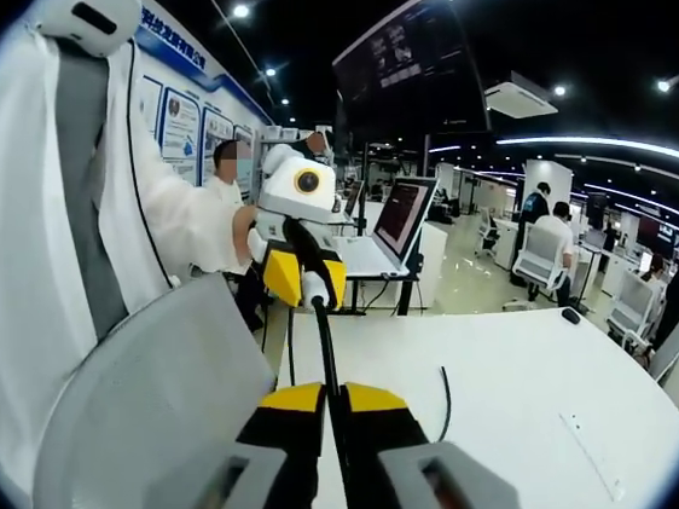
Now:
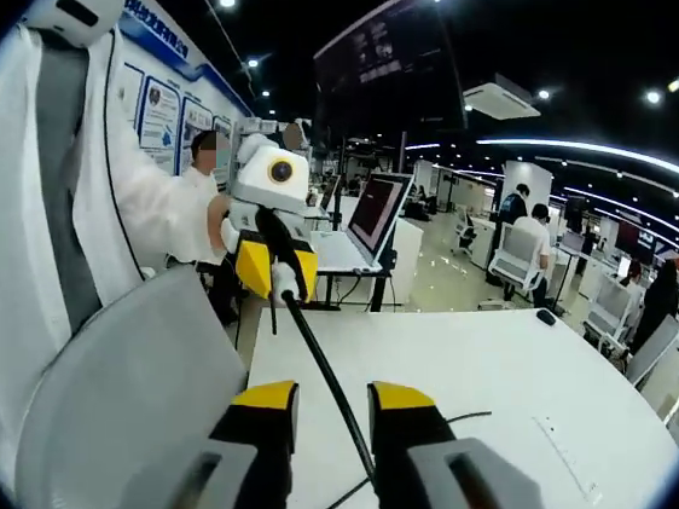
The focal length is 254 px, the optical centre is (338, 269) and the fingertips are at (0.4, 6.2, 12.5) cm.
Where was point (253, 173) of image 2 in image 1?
[279, 184]
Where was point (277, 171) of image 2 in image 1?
[303, 181]
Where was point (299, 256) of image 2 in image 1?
[328, 266]
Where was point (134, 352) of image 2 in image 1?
[161, 358]
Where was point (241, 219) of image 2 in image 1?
[268, 229]
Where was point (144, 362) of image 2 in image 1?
[171, 368]
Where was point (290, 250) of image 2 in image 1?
[319, 260]
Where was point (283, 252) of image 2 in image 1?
[311, 261]
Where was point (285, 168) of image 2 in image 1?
[312, 179]
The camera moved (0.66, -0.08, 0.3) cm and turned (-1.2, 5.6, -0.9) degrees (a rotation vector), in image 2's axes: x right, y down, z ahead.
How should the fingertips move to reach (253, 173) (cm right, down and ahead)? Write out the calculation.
Same point in image 1: (279, 184)
Lens distortion: small
With the camera's turn undone = (279, 184) rotated by (1.2, -5.6, 0.9) degrees = (253, 174)
Parallax in y = 174 - 173 = 1 px, too small to triangulate
Depth by eye ≈ 24.0 cm
Right of the camera ≈ -8.9 cm
Down from the camera ≈ -9.9 cm
From the fingertips = (right, down, depth) - fingertips = (-8.9, -9.9, 24.0) - (0.4, 6.2, 12.5) = (-9.3, -16.1, 11.5) cm
Would closing now pinch that exact spot? no
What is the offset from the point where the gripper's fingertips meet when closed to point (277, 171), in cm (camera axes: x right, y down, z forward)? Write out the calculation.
Same point in image 1: (303, 181)
Lens distortion: small
With the camera's turn undone = (303, 181) rotated by (1.2, -5.6, 0.9) degrees = (278, 173)
Parallax in y = 173 - 171 = 2 px, too small to triangulate
Depth by eye ≈ 24.8 cm
Right of the camera ≈ -6.4 cm
Down from the camera ≈ -10.3 cm
From the fingertips = (right, down, depth) - fingertips = (-6.4, -10.3, 24.8) - (0.4, 6.2, 12.5) = (-6.8, -16.5, 12.3) cm
Would closing now pinch that exact spot? no
